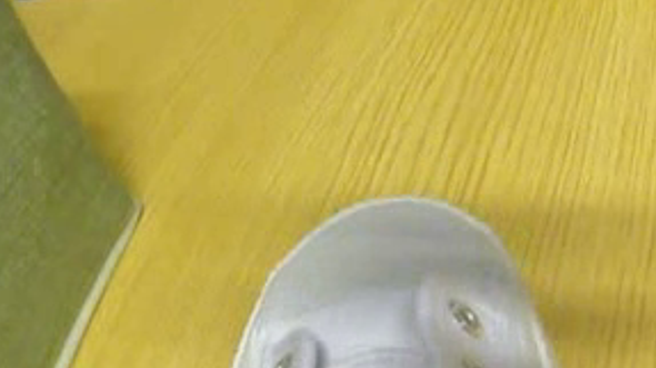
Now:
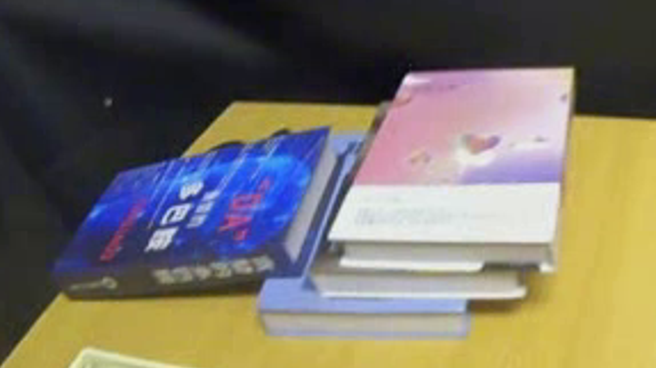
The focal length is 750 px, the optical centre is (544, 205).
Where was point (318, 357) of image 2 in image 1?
[54, 15]
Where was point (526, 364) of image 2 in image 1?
out of view
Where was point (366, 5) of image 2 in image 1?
out of view
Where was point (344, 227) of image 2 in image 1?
out of view
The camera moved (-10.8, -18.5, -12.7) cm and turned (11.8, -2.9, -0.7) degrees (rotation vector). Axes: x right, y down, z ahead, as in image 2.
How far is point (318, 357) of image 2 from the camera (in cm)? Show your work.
Match in image 1: (54, 15)
Lens distortion: too large to triangulate
Depth ≈ 53.8 cm
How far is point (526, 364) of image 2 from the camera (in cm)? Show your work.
Match in image 1: out of view, so can't triangulate
Depth ≈ 52.0 cm
